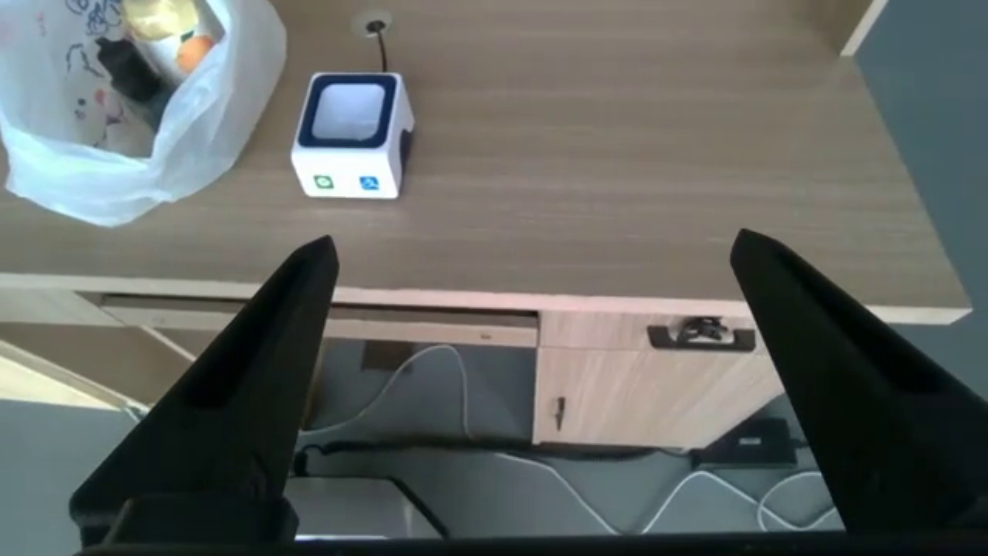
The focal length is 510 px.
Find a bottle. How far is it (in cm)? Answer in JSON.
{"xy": [135, 82], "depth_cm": 44.0}
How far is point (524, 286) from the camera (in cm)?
45.1
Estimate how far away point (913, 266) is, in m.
0.456
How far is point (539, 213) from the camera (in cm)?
49.3
